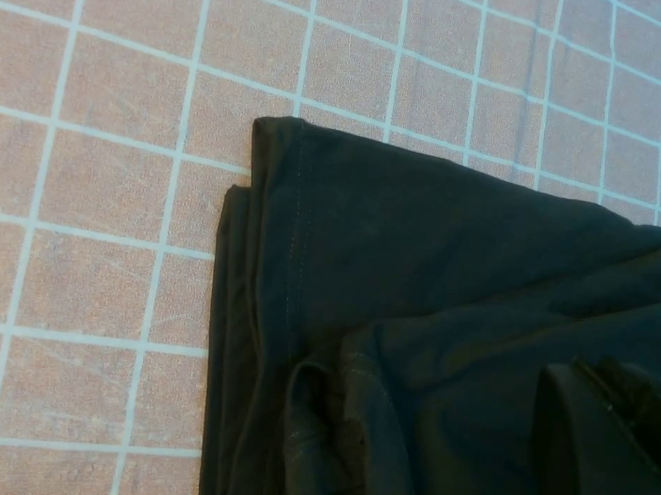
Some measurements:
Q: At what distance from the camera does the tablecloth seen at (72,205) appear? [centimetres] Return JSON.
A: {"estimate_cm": 25}
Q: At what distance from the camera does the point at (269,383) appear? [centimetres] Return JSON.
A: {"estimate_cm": 27}
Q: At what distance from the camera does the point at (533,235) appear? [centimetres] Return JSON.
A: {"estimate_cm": 33}
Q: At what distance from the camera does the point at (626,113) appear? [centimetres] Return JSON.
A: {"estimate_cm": 39}
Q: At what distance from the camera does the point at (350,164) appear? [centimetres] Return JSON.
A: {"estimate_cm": 29}
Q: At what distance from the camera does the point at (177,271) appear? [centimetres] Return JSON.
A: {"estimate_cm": 26}
